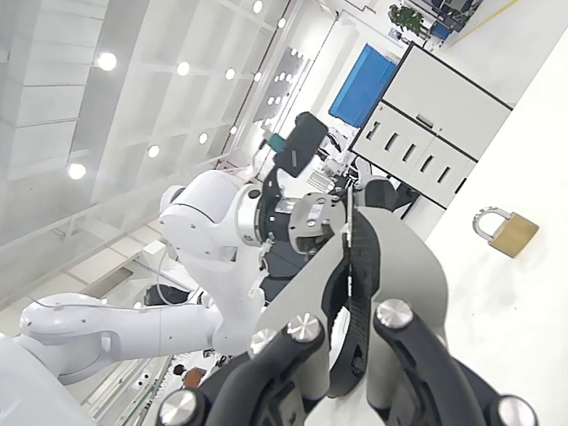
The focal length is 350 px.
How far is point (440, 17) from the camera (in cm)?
556.3
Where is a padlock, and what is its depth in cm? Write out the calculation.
Position in the image: (516, 232)
Edges: (492, 247), (512, 212)
Apparent size = √((512 - 492)² + (247 - 212)²) = 40 px
Physical size ≈ 4.2 cm
Depth = focal length × physical size / apparent size = 350 × 4.2 / 40 = 36.8 cm
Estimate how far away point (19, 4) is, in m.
2.580
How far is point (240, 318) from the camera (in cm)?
55.6
